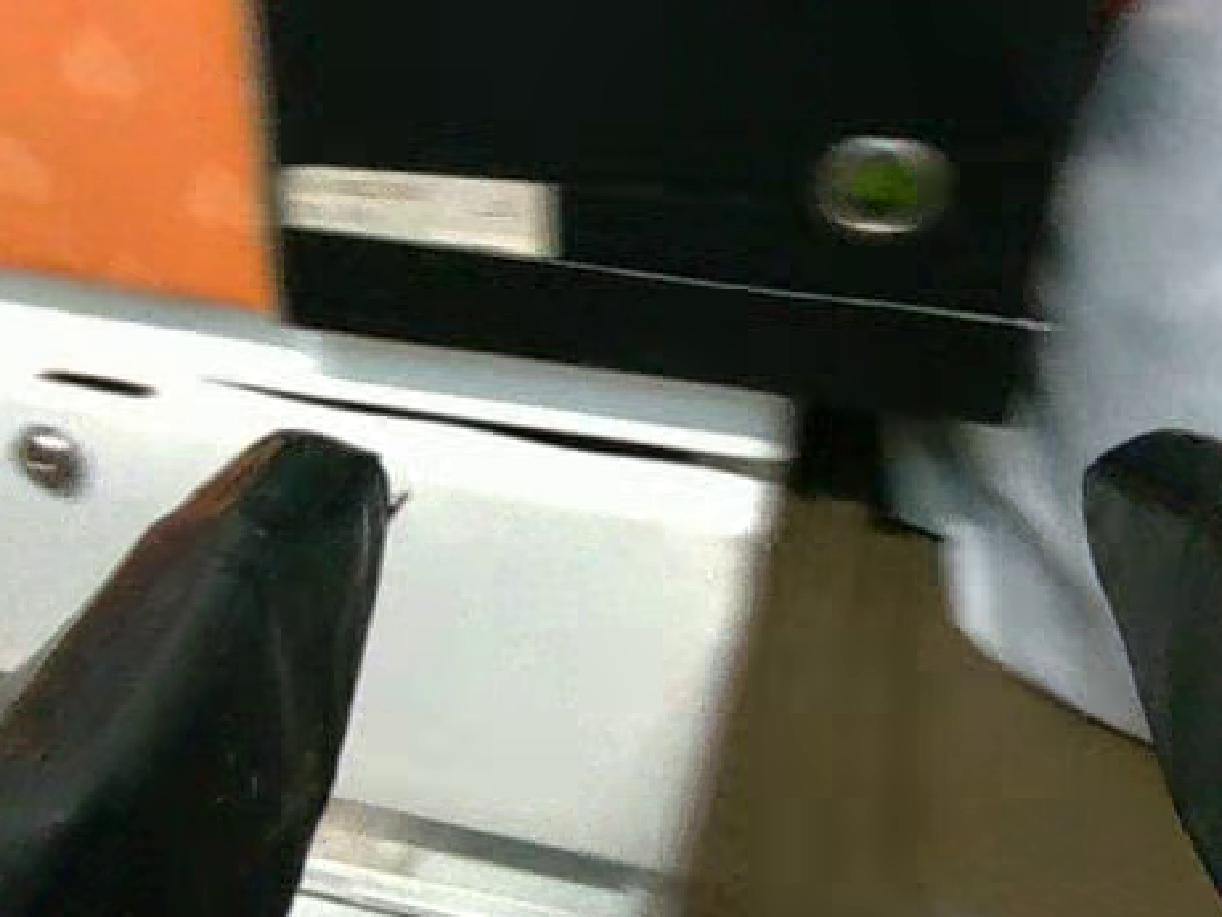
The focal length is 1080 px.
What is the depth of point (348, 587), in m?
0.087
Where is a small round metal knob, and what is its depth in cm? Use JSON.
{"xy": [46, 454], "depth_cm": 32.6}
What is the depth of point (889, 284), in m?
0.266
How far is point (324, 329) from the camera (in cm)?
29.2
